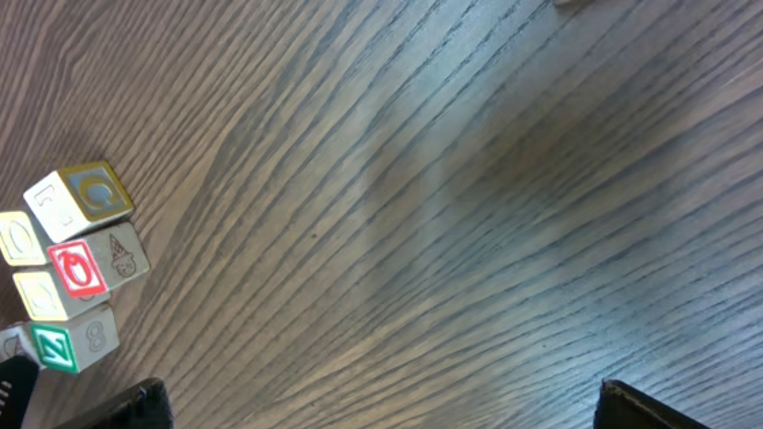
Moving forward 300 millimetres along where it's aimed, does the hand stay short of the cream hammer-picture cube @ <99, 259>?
no
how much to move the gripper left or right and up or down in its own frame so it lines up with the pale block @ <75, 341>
left: 176 millimetres, then down: 85 millimetres
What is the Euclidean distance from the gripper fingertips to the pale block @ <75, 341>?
236 millimetres
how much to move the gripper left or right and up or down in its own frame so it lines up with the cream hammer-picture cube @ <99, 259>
left: 144 millimetres, then down: 29 millimetres
